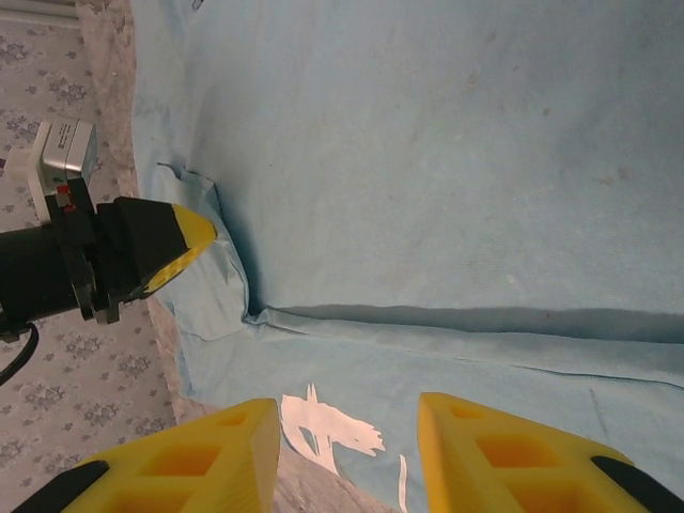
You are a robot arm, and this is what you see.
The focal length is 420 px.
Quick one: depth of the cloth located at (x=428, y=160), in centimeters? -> 18.2
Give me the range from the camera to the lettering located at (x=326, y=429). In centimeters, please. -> 29.9
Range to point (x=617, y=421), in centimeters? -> 14.4
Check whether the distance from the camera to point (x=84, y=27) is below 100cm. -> yes
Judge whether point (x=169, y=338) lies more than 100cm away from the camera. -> no
